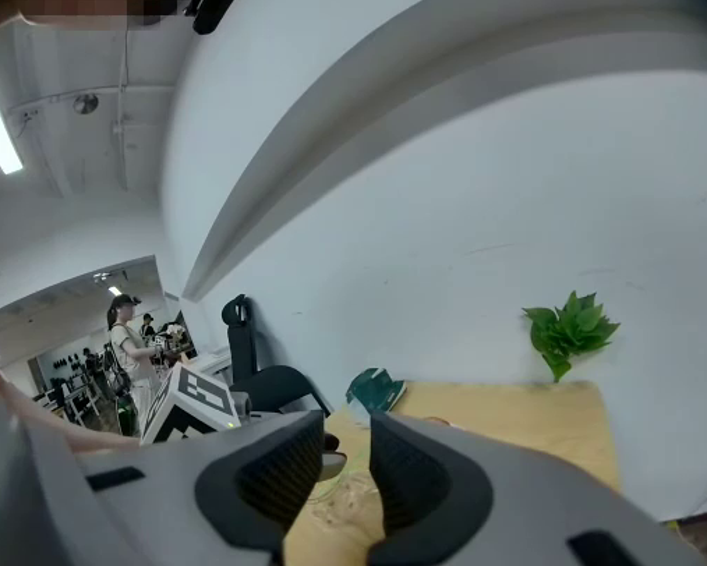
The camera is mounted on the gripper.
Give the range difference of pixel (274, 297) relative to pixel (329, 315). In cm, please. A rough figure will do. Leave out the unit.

23

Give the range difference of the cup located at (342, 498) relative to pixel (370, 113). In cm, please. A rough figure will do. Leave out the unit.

-24

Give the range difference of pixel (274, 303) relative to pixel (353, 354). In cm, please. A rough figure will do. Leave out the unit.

28

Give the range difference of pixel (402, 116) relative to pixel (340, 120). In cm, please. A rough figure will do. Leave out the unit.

-8

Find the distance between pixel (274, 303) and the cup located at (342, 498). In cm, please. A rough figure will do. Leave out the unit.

87

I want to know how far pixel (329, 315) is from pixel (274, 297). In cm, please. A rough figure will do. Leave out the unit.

38

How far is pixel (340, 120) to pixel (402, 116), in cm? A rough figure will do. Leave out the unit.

18

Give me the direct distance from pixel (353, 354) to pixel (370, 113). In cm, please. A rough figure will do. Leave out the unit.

73

